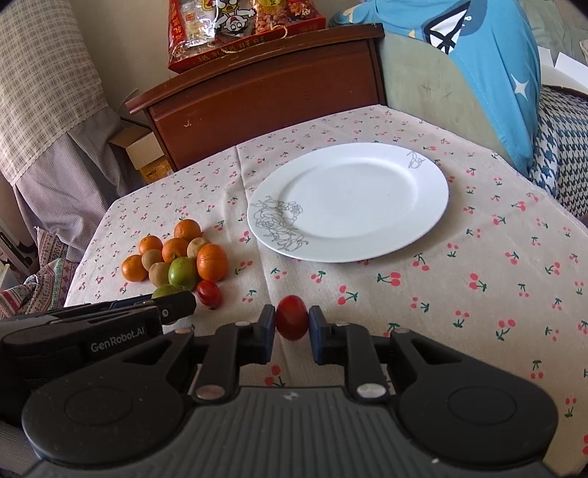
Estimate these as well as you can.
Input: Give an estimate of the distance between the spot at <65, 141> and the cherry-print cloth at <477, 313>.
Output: around 76.7 centimeters
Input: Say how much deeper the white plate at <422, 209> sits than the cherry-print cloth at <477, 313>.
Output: around 7.2 centimeters
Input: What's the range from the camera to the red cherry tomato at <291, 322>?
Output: around 13.3 centimeters
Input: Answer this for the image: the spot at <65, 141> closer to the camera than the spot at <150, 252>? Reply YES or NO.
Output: NO
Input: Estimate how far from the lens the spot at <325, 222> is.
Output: around 24.8 centimeters
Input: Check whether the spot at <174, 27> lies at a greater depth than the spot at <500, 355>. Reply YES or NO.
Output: YES
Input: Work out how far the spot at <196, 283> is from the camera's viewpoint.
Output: around 23.3 centimeters
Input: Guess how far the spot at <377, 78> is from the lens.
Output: around 43.6 centimeters
